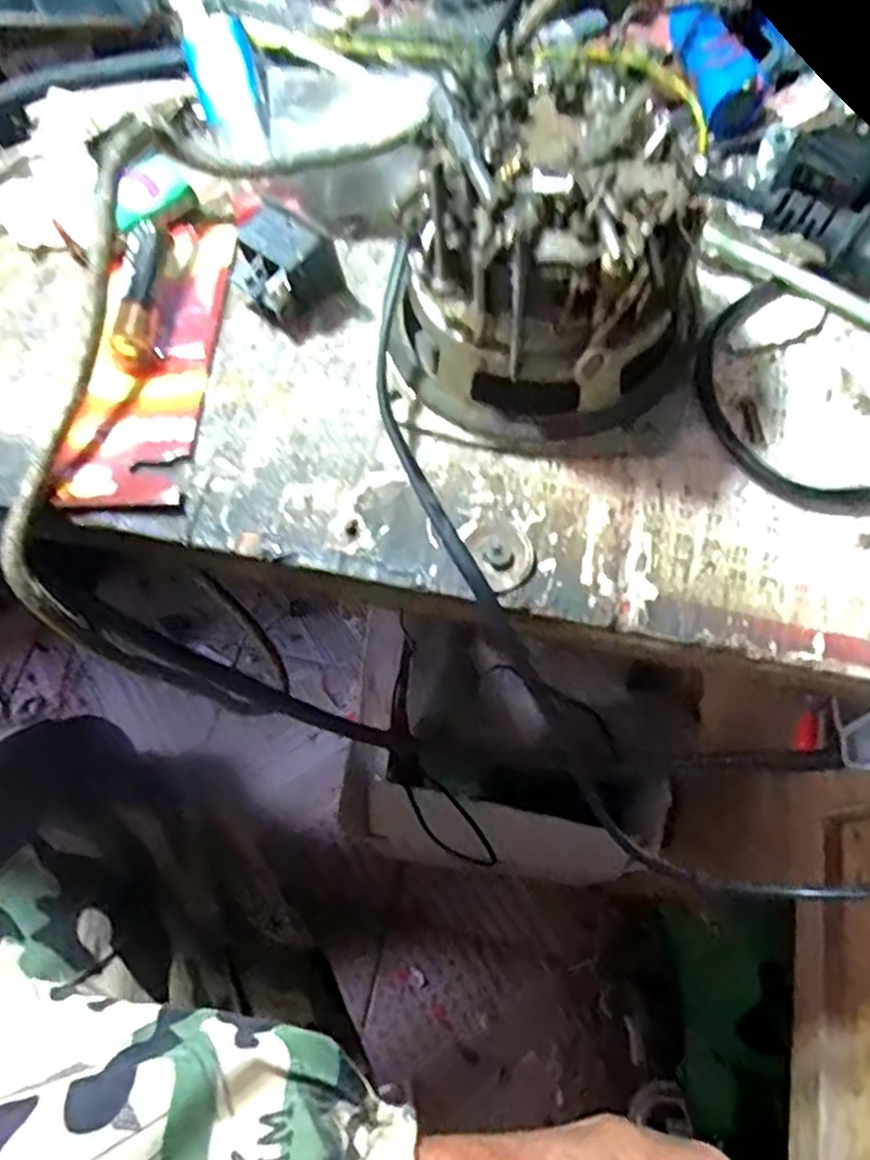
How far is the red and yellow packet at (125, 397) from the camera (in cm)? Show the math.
Endpoints: (181, 223), (110, 509)
Actual size ≈ 9.9 cm
Apparent size = sqrt((181 - 110)^2 + (509 - 223)^2) = 295 px
Focal length ≈ 730 px
Depth = focal length * actual size / apparent size = 730 * 9.9 / 295 = 24.5 cm
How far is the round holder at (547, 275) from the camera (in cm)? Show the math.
Endpoints: (547, 58), (547, 444)
Actual size ≈ 11.3 cm
Apparent size = 444 - 58 = 386 px
Depth = focal length * actual size / apparent size = 730 * 11.3 / 386 = 21.4 cm
